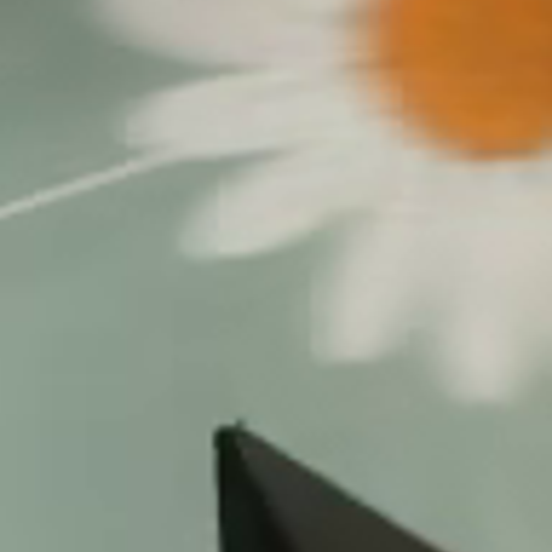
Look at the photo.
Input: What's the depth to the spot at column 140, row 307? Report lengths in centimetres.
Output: Approximately 24.4 cm.
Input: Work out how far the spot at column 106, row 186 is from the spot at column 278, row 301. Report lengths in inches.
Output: Approximately 1.5 in.
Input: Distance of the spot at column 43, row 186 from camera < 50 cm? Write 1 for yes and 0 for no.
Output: 1
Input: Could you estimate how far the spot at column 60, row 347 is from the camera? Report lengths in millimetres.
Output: Approximately 247 mm.
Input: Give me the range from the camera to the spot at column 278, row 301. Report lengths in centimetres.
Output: Approximately 24.1 cm.
